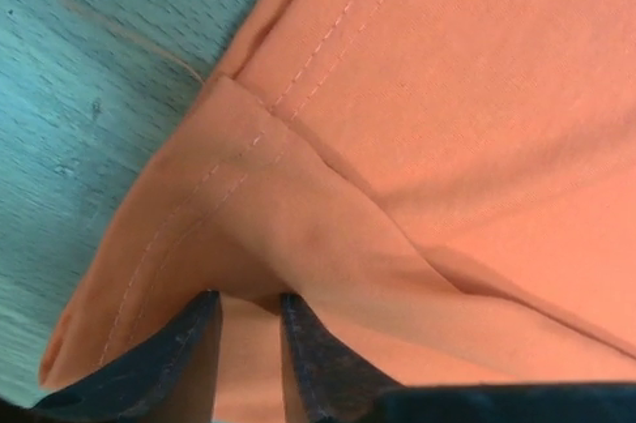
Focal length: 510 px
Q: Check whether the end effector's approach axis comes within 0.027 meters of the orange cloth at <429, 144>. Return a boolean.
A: False
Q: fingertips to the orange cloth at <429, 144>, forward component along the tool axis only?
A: 2.8 centimeters
